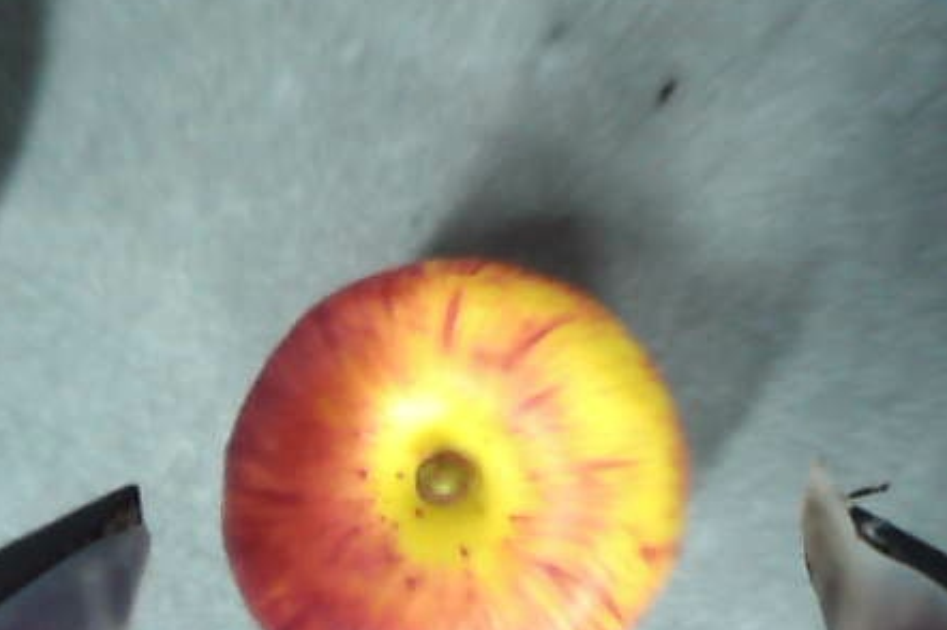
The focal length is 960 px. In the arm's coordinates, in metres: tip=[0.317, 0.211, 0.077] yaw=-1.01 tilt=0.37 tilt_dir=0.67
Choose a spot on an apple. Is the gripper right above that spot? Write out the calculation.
Apple: pixel (453, 485)
Going straight down, the gripper lands at: (483, 513)
Gap right in the picture ~ -0.005 m
Gap up in the picture ~ 0.003 m
Picture right, in the arm's axes = (cos(yaw), sin(yaw)) = (cos(-1.01), sin(-1.01)) = (0.532, -0.847)
Picture up, in the arm's axes = (-sin(yaw), cos(yaw)) = (0.847, 0.532)
Move = gap right * picture right + gap up * picture up = -0.005 * (0.532, -0.847) + 0.003 * (0.847, 0.532) = (0.000, 0.006) m
Goal = tip + move = (0.317, 0.211) + (0.000, 0.006) = (0.317, 0.217) m
Length of the move = sqrt(0.000**2 + 0.006**2) = 0.006 m
Lined up (within 0.02 m)? 0.006 < 0.02, so yes
